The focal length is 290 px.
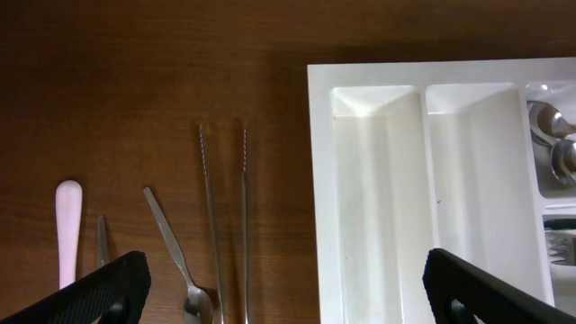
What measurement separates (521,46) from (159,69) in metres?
0.366

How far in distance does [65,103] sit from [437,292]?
0.337 m

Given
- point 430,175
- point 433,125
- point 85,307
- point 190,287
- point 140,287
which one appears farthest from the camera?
point 433,125

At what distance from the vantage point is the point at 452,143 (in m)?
0.281

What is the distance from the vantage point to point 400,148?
0.265 meters

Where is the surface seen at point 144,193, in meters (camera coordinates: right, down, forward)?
(-0.134, 0.029, 0.269)

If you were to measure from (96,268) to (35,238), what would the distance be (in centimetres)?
6.3

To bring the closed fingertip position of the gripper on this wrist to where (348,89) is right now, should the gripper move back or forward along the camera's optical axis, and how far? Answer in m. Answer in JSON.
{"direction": "forward", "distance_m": 0.141}

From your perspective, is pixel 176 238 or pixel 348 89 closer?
pixel 348 89

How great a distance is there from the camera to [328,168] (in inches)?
8.87

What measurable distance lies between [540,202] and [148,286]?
277 millimetres

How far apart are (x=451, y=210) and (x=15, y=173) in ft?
1.341

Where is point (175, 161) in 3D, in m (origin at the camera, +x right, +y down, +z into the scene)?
(-0.107, -0.001, 0.273)

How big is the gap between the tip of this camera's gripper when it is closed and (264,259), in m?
0.179

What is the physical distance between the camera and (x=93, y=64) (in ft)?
0.931

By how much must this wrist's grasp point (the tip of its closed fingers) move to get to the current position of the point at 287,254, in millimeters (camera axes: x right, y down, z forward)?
(0, 49, 170)

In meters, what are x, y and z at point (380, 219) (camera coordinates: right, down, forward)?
(0.084, 0.052, 0.270)

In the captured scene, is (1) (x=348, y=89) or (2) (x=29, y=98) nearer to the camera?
(1) (x=348, y=89)

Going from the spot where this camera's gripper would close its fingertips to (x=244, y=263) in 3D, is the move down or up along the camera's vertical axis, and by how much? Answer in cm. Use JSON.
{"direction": "down", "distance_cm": 5.7}

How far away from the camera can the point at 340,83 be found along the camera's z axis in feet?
0.768

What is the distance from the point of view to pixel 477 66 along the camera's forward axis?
237 millimetres

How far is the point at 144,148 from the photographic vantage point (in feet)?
0.900

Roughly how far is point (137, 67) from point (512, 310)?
322 millimetres

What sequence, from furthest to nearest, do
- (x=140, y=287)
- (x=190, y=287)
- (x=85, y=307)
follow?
(x=190, y=287)
(x=140, y=287)
(x=85, y=307)

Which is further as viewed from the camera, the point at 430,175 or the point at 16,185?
the point at 16,185

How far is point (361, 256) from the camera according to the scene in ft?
0.870

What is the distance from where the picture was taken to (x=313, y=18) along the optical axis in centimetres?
29.5
